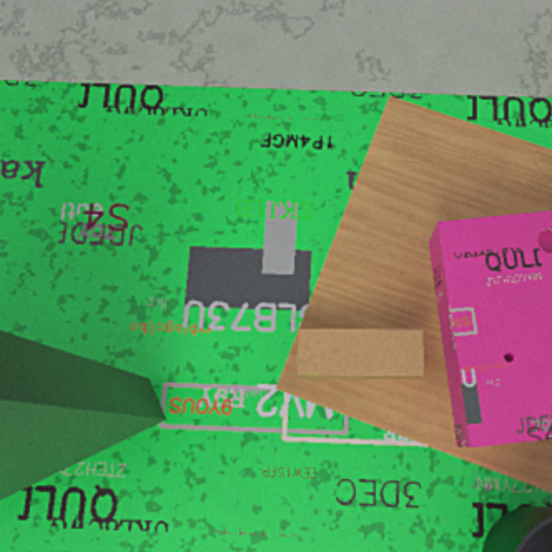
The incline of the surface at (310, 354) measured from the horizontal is 0 degrees.
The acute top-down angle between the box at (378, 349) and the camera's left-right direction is 2 degrees.
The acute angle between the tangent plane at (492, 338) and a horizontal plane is 0 degrees.
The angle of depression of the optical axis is 75 degrees.
